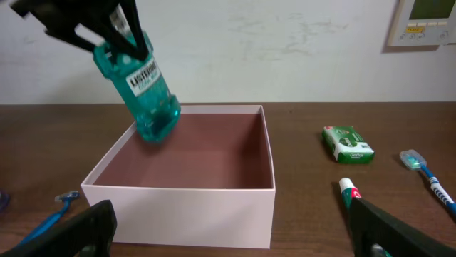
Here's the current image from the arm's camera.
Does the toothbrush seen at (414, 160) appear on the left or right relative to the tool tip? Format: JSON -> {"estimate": "right"}
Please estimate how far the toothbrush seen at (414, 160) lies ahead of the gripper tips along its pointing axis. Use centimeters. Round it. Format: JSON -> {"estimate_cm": 24}
